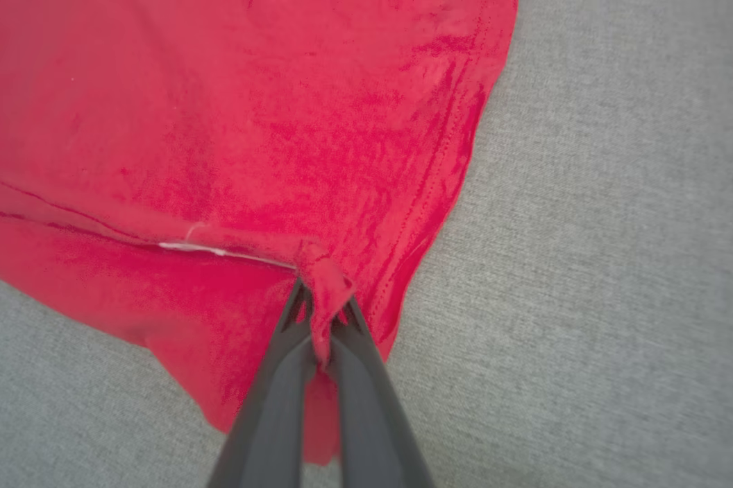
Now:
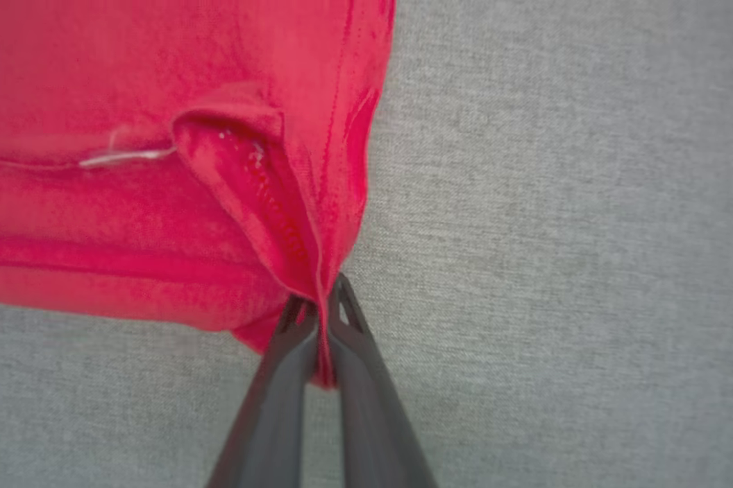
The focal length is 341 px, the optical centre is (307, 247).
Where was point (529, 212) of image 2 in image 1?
[575, 436]
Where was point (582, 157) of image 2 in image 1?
[640, 391]
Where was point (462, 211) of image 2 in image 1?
[504, 417]
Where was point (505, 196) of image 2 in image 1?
[551, 413]
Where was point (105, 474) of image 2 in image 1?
out of view
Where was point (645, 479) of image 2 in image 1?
out of view
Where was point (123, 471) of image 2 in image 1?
out of view
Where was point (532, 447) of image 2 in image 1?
out of view
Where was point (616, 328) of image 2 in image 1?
out of view
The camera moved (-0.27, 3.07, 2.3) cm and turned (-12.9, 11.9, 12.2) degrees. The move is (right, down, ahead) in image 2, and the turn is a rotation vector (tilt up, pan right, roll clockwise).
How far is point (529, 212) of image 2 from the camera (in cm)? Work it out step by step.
In image 1: (575, 436)
Lens distortion: too large to triangulate
Estimated depth ≈ 11.8 cm
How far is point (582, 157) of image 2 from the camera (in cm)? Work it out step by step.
In image 1: (640, 391)
Lens distortion: too large to triangulate
Estimated depth ≈ 11.9 cm
